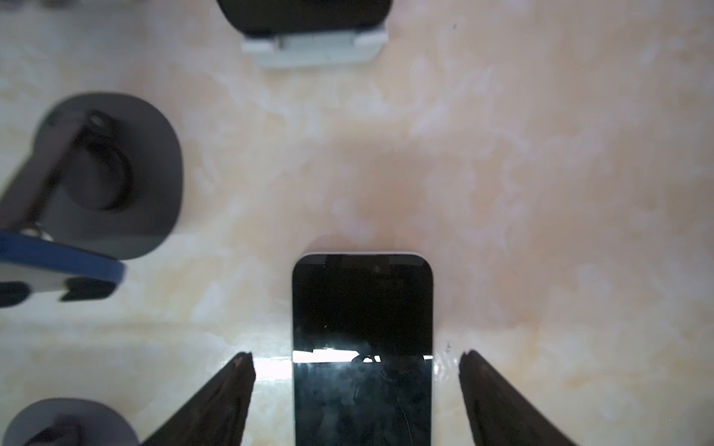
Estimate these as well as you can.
[request] What's the horizontal offset of the phone seen at (363, 298) from the tool tip in this view? (in millimetres)
[reply] right by 4
[request] How far does the camera sit from the phone seen at (363, 298)? (in millimetres) Digits only.
[reply] 123
